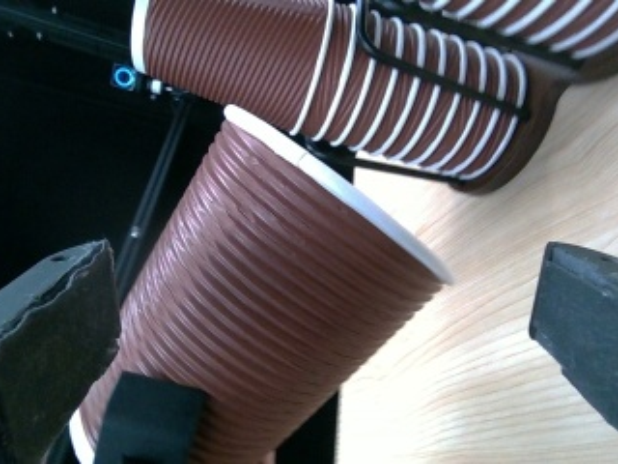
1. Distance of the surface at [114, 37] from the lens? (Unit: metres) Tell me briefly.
Looks like 1.305 m.
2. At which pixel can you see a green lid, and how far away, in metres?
I don't see a green lid.
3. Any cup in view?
Yes.
